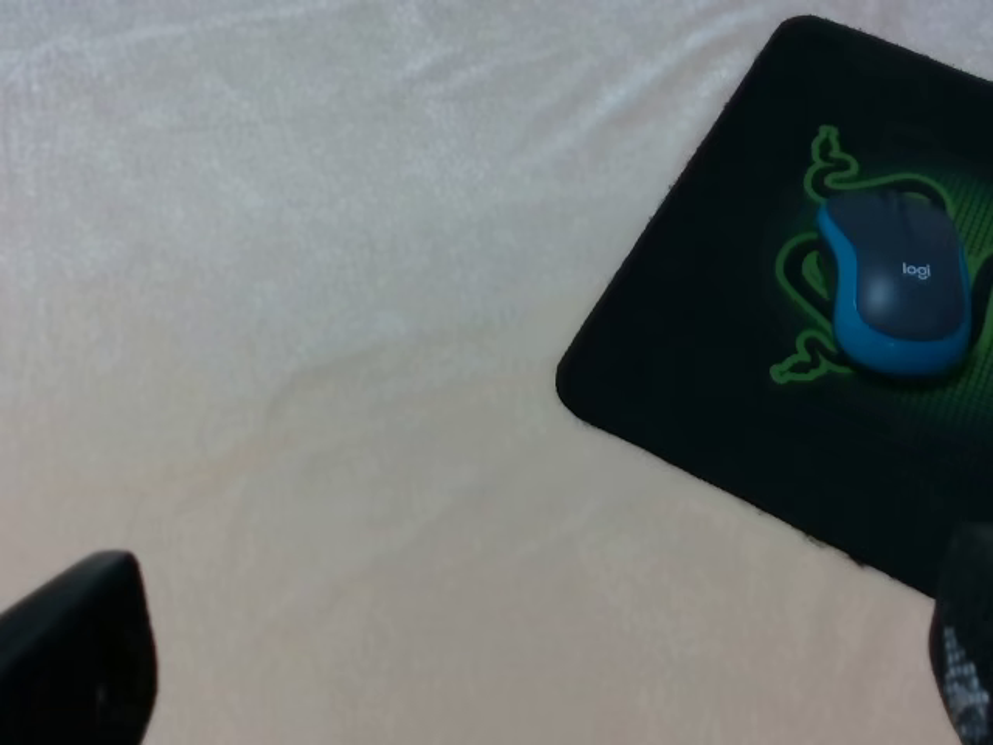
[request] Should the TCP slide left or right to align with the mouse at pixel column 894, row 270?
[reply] Right.
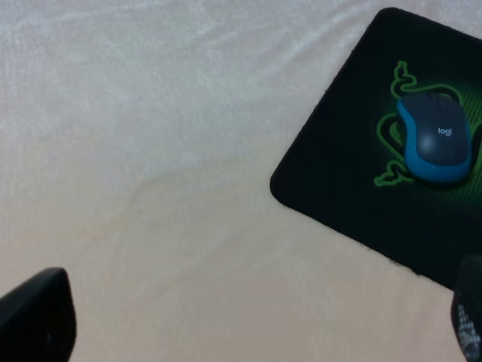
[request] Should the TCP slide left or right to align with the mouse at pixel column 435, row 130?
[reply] Right.
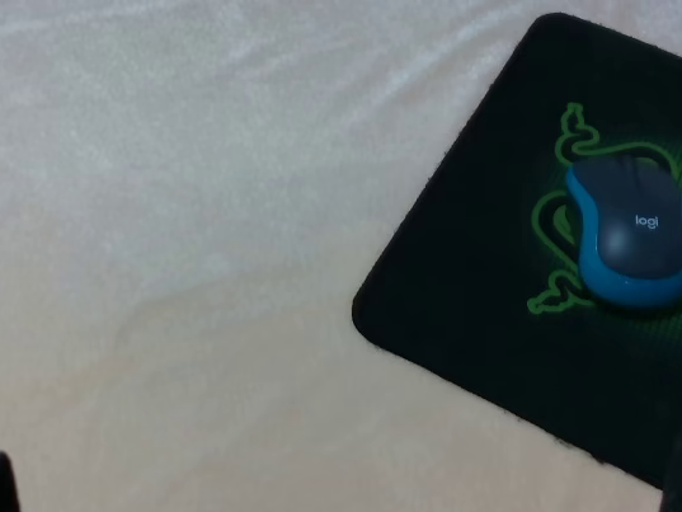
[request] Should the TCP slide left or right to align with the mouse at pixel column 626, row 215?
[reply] Right.
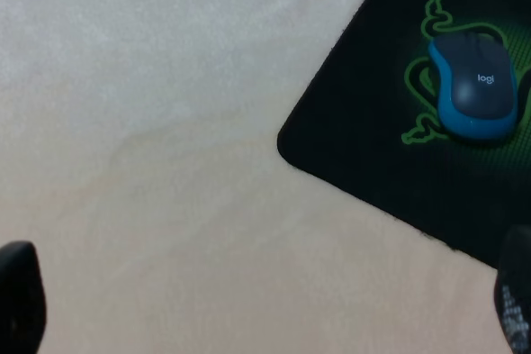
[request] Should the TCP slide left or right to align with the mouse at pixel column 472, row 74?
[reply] Right.
